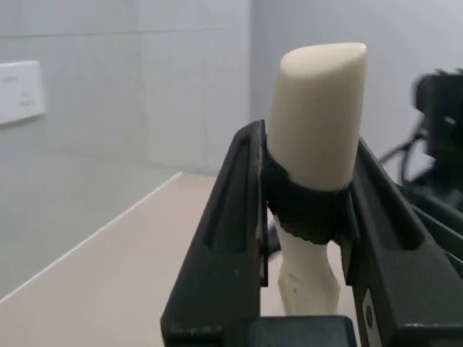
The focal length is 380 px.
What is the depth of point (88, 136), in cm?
75.7
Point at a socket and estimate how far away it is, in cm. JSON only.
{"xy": [14, 92], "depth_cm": 58.2}
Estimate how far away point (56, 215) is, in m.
0.709
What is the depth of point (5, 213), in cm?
59.8
